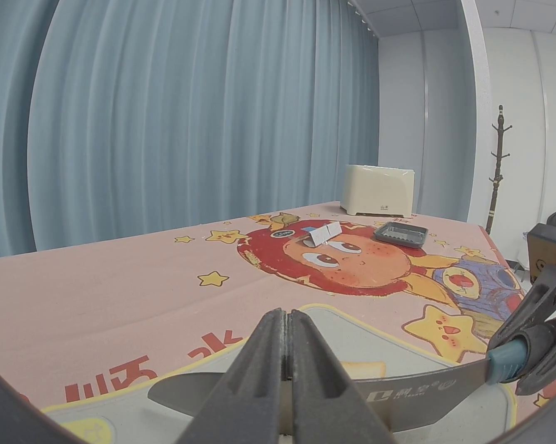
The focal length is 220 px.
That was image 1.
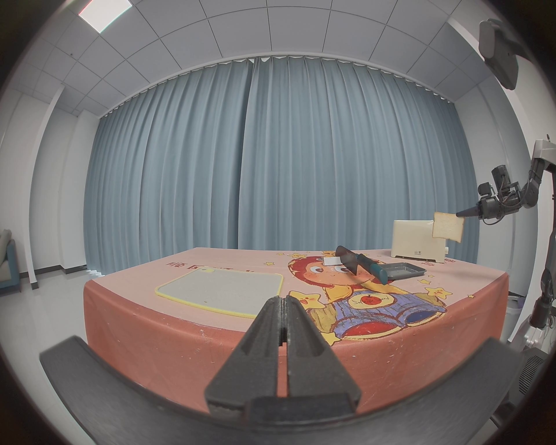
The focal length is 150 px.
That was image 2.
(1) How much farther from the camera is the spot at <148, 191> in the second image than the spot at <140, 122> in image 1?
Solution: 23.6 inches
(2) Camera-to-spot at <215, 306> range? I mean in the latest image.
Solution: 8.9 inches
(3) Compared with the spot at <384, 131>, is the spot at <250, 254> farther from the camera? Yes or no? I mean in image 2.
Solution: no
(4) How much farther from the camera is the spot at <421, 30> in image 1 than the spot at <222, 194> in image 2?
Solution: 23.2 inches
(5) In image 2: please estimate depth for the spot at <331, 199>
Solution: 48.0 inches
